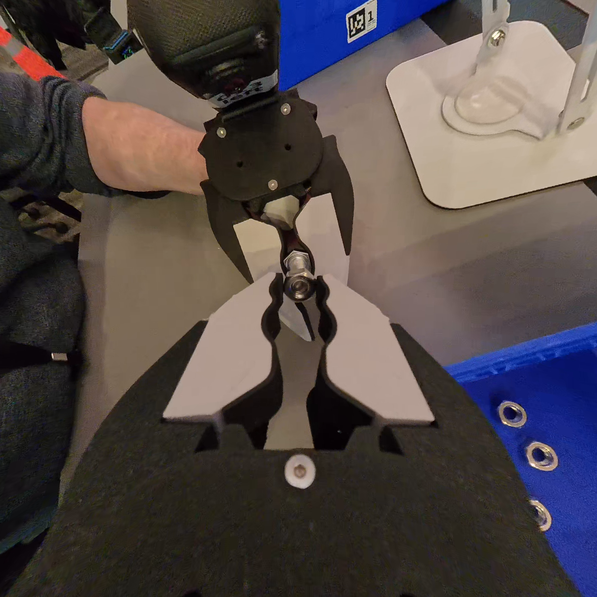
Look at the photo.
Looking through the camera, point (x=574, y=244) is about 21 cm away.
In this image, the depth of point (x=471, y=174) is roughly 25 cm.
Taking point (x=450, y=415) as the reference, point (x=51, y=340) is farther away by 20 cm.
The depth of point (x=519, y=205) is 23 cm.
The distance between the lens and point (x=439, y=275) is 23 cm.
